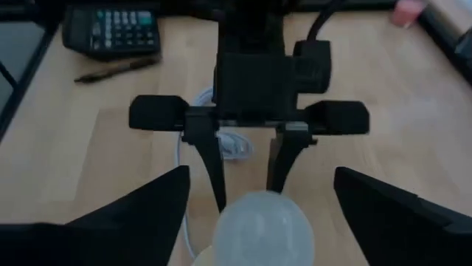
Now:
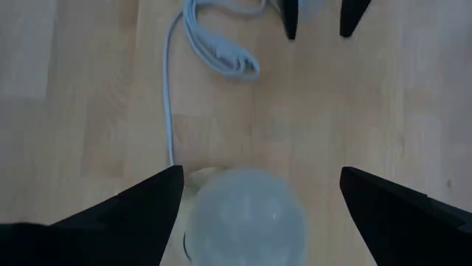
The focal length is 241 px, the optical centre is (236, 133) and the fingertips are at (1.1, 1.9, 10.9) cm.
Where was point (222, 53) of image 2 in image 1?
[224, 143]
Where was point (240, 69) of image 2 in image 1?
[237, 152]
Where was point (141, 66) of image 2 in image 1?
[157, 162]
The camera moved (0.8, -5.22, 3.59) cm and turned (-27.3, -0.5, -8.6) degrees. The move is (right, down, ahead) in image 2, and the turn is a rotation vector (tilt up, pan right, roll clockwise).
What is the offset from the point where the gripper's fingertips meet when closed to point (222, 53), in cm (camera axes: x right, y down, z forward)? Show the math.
In image 1: (224, 143)
Lens distortion: small
Without the rotation = (224, 143) rotated by (27.3, 0.5, 8.6) degrees = (233, 19)
Shift in y = 19 - 53 = -34 px
Pixels from centre = 19 - 133 = -114 px
Depth = (focal length * move down - pixels from centre * move ahead) / shift = (241 * (-5.22) - (-114) * 3.59) / (-34) = (-1258.02 - (-409.26)) / (-34) = -848.76 / (-34) = 25.0 cm
Right of the camera = (x - centre x) * depth / focal length = (222 - 236) * 25.0 / 241 = -1.5 cm
Down from the camera = (y - centre y) * depth / focal length = (53 - 133) * 25.0 / 241 = -8.3 cm
Offset = (right, down, depth) - fingertips = (-1.5, -8.3, 25.0) - (1.1, 1.9, 10.9) = (-2.6, -10.2, 14.1) cm
Between the fingers? no
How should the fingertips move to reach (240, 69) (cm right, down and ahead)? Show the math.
In image 1: (237, 152)
Lens distortion: small
Without the rotation = (237, 152) rotated by (27.3, 0.5, 8.6) degrees = (245, 32)
Shift in y = 32 - 69 = -37 px
Pixels from centre = 32 - 133 = -101 px
Depth = (focal length * move down - pixels from centre * move ahead) / shift = (241 * (-5.22) - (-101) * 3.59) / (-37) = (-1258.02 - (-362.59)) / (-37) = -895.43 / (-37) = 24.2 cm
Right of the camera = (x - centre x) * depth / focal length = (240 - 236) * 24.2 / 241 = 0.4 cm
Down from the camera = (y - centre y) * depth / focal length = (69 - 133) * 24.2 / 241 = -6.4 cm
Offset = (right, down, depth) - fingertips = (0.4, -6.4, 24.2) - (1.1, 1.9, 10.9) = (-0.7, -8.3, 13.3) cm
Between the fingers? no
